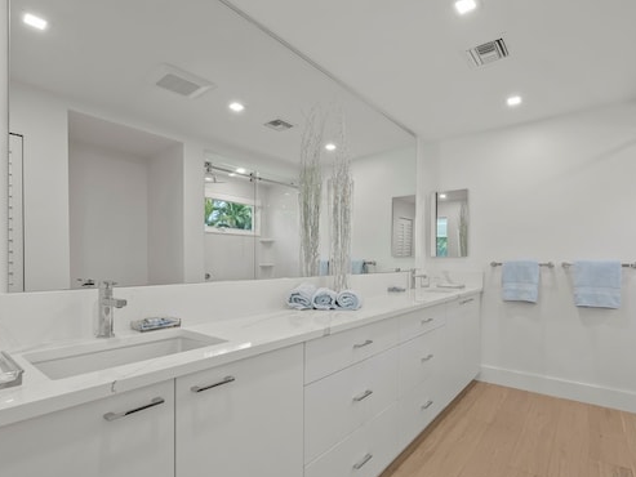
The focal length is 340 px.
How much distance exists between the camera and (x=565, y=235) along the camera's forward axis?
2.59 m

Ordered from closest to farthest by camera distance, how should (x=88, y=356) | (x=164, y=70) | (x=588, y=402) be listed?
(x=88, y=356) < (x=164, y=70) < (x=588, y=402)

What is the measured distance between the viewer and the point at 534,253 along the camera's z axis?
8.96 feet

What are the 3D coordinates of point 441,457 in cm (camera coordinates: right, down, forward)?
(71, 125, 180)

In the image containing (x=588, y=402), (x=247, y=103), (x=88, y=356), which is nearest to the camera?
(x=88, y=356)

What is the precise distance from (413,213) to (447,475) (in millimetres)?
2059

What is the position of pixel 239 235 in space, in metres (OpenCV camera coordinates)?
(-0.39, -0.01, 1.77)

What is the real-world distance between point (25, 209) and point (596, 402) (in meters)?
3.58

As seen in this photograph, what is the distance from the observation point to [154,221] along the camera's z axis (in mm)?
1459

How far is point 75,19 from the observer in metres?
1.31

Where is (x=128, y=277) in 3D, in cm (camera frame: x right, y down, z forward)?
(-72, 16, 138)

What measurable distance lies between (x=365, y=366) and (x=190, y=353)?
0.82 metres

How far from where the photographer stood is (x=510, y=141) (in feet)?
9.61

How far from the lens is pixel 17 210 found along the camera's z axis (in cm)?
118

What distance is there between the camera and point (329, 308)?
1817 millimetres

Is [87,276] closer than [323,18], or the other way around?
[87,276]

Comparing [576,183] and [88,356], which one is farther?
[576,183]

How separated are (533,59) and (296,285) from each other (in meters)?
2.00

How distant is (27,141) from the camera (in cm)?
121

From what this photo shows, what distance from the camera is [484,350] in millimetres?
2940

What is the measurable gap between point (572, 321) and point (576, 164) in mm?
1291

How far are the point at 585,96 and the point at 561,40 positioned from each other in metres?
0.84

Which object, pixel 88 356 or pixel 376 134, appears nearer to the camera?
pixel 88 356
